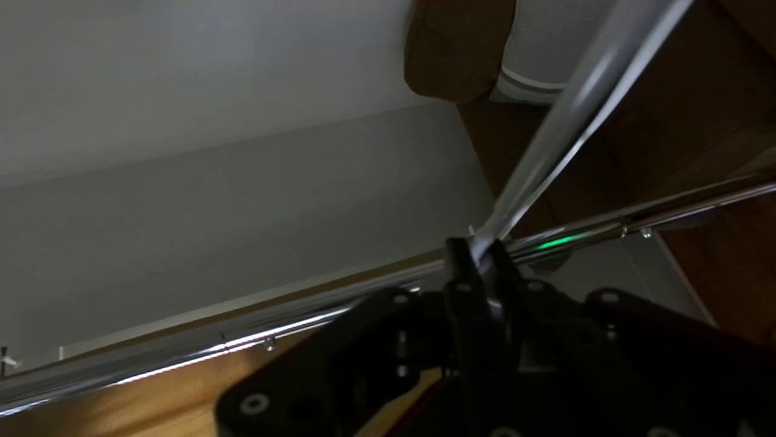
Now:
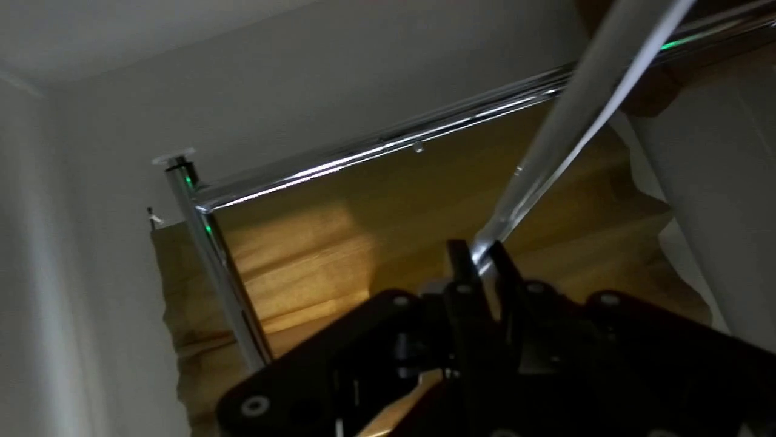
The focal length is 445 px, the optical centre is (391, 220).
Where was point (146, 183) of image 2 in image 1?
[11, 317]
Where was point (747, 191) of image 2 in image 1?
hidden
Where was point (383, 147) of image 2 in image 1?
[224, 344]
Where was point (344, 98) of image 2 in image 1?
[258, 235]
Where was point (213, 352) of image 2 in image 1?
out of view
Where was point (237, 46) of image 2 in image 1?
[152, 177]
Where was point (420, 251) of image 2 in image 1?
hidden
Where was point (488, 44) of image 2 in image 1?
[403, 194]
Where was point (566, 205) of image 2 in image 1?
hidden
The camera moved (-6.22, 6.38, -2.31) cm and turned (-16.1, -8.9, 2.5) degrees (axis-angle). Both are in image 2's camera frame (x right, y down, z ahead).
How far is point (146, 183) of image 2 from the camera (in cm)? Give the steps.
Match in image 1: (11, 317)
Lens distortion: small
Without the rotation = (11, 317) rotated by (16.1, 8.9, -2.5) degrees = (126, 200)
Disparity in x = 126 - 146 = -20 px
Pixels from centre = 126 - 391 = -265 px
Depth = (focal length · move right - pixels from centre · move ahead) / disparity = (445 · (-6.22) - (-265) · (-2.31)) / (-20) = (-2767.9 - 612.15) / (-20) = -3380.05 / (-20) = 169.0 cm
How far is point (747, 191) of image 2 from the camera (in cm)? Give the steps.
Match in image 1: hidden, so can't triangulate
Estimated depth ≈ 150.8 cm
